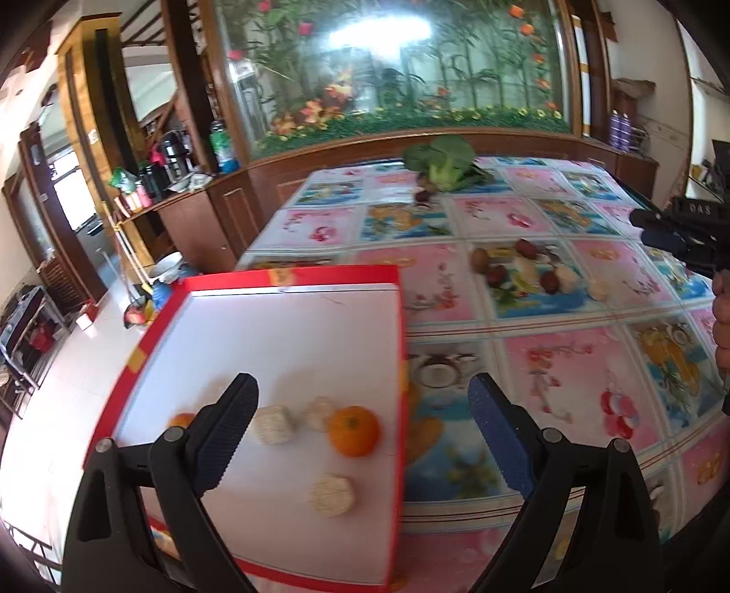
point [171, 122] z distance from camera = 1.222 m
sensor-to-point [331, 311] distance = 0.256 m
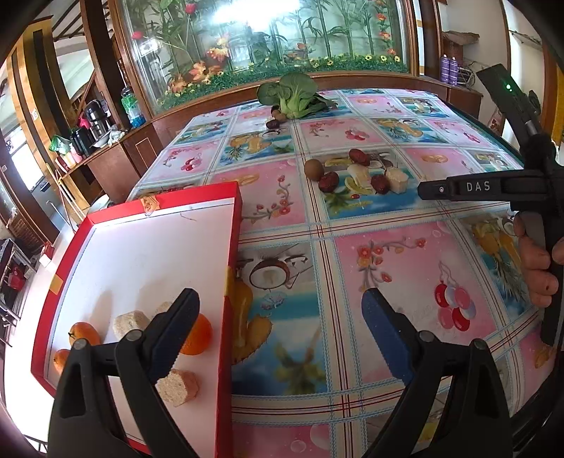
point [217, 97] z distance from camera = 1.018 m
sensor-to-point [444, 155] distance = 0.243 m
